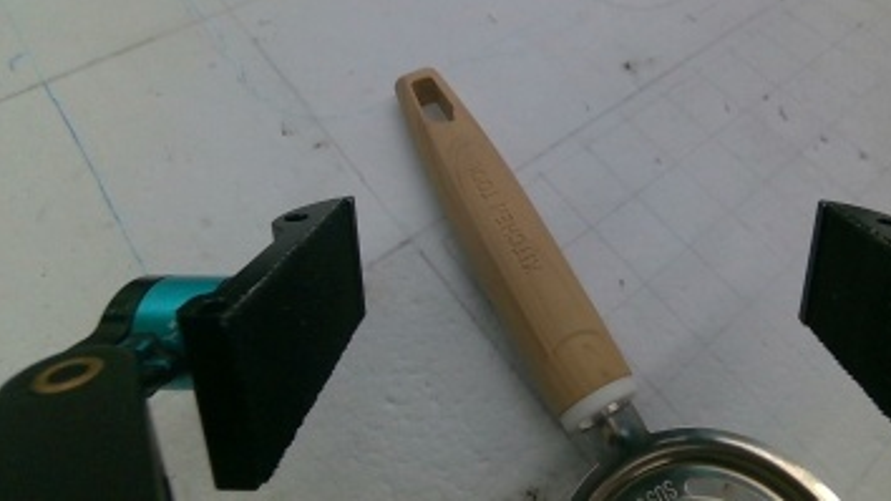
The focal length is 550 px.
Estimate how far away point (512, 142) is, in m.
0.184
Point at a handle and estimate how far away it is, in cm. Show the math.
Pixel: (529, 283)
Endpoints: (472, 262), (542, 222)
Apparent size = √((542 - 472)² + (262 - 222)²) = 81 px
Physical size ≈ 2.2 cm
Distance = focal length × physical size / apparent size = 550 × 2.2 / 81 = 14.9 cm
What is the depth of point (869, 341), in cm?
8.1
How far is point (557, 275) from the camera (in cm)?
14.0
